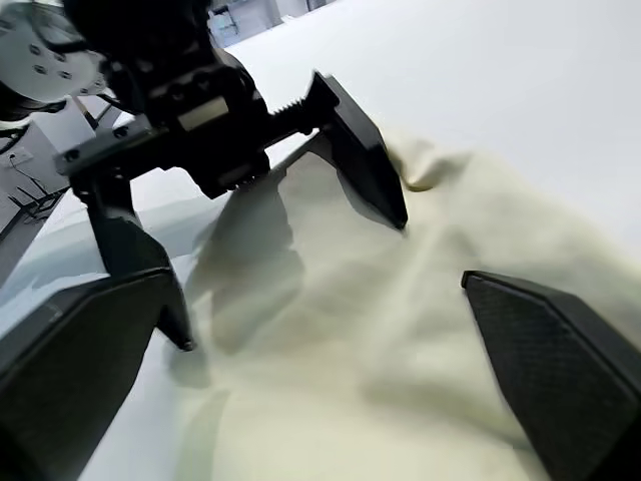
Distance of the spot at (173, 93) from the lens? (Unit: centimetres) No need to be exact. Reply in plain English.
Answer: Along the camera's viewing axis, the spot at (173, 93) is 14 cm out.
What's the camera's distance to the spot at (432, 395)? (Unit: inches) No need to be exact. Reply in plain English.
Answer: From the viewpoint of this photo, the spot at (432, 395) is 4 in away.
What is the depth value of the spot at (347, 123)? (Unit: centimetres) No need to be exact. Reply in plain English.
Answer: In camera coordinates, the spot at (347, 123) has a depth of 15 cm.
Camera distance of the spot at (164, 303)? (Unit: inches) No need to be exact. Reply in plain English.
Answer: The distance from the camera to the spot at (164, 303) is 4 in.
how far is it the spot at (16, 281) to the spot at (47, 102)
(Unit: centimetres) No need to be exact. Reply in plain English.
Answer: Going straight from the spot at (16, 281) to the spot at (47, 102) covers 15 cm.
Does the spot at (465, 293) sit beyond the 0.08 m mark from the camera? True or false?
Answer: true
